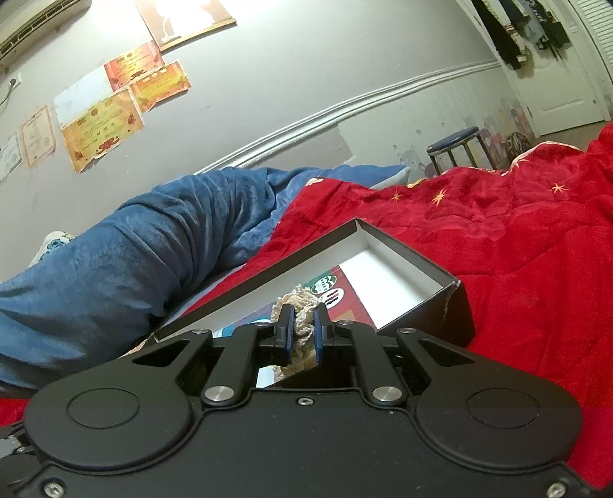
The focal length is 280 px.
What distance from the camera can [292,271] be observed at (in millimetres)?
341

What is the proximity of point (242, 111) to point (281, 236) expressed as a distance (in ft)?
2.734

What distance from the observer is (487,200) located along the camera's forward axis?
270mm

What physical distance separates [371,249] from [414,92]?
62.32 inches

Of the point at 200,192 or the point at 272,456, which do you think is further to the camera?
the point at 200,192

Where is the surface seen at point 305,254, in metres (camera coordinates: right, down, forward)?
(0.001, 0.016, 0.341)

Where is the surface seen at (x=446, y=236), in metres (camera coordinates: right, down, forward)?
(0.133, -0.005, 0.244)

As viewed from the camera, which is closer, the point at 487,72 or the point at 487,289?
the point at 487,289

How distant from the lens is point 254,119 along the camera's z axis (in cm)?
119.4

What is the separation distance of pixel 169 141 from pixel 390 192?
39.78 inches

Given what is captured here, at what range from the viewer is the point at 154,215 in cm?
60.0

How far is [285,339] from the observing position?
96 mm

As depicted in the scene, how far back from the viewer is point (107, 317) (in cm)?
47.0

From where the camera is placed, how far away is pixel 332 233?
0.340m

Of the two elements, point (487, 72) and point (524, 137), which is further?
point (487, 72)

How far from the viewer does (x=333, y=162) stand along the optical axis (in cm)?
130.8

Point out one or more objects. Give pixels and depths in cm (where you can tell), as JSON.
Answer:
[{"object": "cream rope scrunchie", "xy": [301, 307]}, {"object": "red bedspread", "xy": [517, 238], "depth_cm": 18.0}, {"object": "stool", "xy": [456, 144], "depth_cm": 112.9}, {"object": "box", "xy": [391, 245], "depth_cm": 23.6}]

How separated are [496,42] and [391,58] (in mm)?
1453
